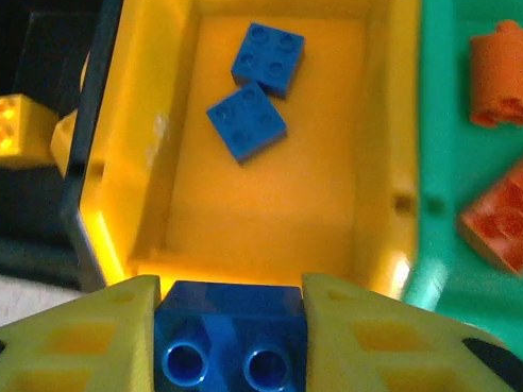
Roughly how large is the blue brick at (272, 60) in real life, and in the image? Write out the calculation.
Physical size ≈ 3.3 cm
Edge pixels: (239, 50), (297, 68)
Size in the image = √((297 - 239)² + (68 - 50)²) = 61 px
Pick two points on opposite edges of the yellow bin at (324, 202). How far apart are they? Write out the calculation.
Physical size ≈ 12.0 cm
Edge pixels: (104, 98), (416, 99)
Size in the image = √((416 - 104)² + (99 - 98)²) = 312 px
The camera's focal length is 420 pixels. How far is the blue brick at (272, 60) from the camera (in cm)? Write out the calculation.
Depth = focal length × physical size / size in the image = 420 × 3.3 / 61 = 22.7 cm
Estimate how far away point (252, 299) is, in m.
0.09
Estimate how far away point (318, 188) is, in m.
0.22
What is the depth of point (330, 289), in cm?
8.1
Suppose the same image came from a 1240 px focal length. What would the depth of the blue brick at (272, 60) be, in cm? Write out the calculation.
Depth = focal length × physical size / size in the image = 1240 × 3.3 / 61 = 67.1 cm
